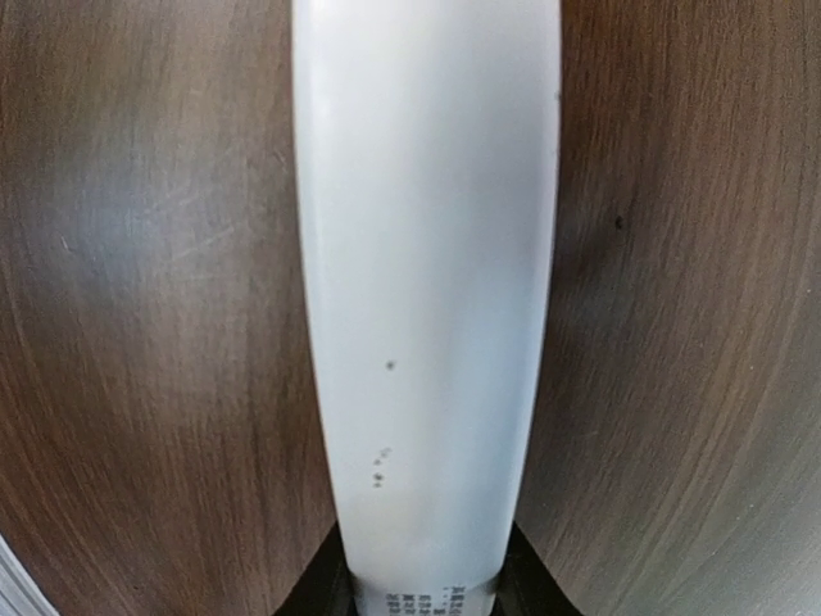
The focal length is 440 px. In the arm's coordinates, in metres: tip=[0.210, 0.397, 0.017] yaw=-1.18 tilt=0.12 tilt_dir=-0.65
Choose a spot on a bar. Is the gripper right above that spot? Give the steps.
Bar: at (423, 295)
Going straight down, the gripper lands at: (421, 521)
Gap right in the image ≈ -0.001 m
Gap up in the image ≈ 0.066 m
Image right, in the arm's axes = (cos(yaw), sin(yaw)) = (cos(-1.18), sin(-1.18)) = (0.381, -0.925)
Image up, in the arm's axes = (-sin(yaw), cos(yaw)) = (0.925, 0.381)
Move = gap right * image right + gap up * image up = -0.001 * (0.381, -0.925) + 0.066 * (0.925, 0.381) = (0.061, 0.026) m
New position = tip + move = (0.210, 0.397) + (0.061, 0.026) = (0.271, 0.423) m
Length of the move = sqrt(0.061^2 + 0.026^2) = 0.066 m
Lined up (within 0.02 m)? 0.066 >= 0.02, so no
